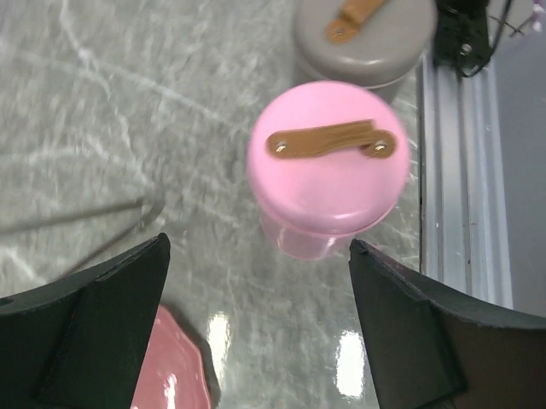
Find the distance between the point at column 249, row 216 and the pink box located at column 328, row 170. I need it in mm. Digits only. 176
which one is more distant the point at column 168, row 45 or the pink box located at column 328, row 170 point at column 168, row 45
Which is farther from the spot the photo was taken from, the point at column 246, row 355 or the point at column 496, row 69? point at column 496, row 69
